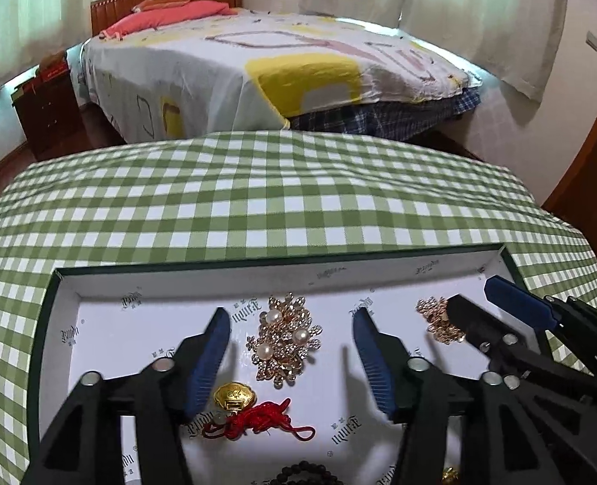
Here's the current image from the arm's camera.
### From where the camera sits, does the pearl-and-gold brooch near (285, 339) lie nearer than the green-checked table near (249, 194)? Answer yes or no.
Yes

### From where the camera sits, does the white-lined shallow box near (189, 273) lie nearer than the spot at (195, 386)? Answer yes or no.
No

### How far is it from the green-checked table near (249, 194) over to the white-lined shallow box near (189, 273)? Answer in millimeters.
95 millimeters

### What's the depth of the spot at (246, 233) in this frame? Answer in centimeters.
19.0 centimeters

